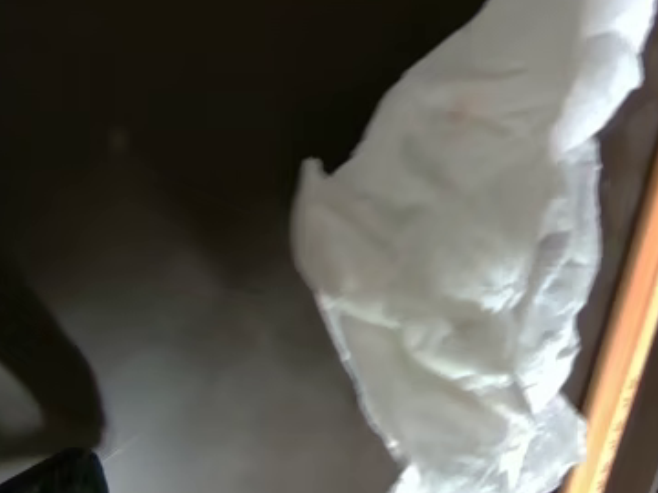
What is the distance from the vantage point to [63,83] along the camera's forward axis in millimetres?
93

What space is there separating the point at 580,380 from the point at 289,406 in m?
0.084

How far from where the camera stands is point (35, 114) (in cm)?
9.3

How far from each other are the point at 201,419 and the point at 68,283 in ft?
0.117

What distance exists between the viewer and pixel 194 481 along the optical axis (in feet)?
0.386

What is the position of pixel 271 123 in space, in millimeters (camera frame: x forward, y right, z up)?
(107, -10, 22)

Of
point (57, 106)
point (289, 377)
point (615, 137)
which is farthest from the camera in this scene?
point (615, 137)

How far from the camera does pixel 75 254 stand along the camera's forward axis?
0.099m

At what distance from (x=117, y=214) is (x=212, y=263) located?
0.059 ft

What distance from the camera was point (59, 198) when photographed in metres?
0.097

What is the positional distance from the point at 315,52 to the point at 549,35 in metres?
0.041

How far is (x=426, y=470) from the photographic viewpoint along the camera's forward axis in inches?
4.02

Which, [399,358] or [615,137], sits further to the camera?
[615,137]

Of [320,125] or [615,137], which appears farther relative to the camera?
[615,137]

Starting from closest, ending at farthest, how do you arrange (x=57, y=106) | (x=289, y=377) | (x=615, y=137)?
(x=57, y=106)
(x=289, y=377)
(x=615, y=137)

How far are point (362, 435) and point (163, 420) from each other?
0.044 metres

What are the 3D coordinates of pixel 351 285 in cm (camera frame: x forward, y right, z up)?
(9.8, 0.4, -0.7)

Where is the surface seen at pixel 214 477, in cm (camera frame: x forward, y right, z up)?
(11.9, -2.2, -4.6)

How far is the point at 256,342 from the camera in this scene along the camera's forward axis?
116 millimetres

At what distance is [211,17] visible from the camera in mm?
99

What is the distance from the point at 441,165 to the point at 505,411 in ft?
0.144

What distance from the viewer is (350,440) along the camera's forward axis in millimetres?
131

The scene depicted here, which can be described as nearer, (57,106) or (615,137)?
(57,106)
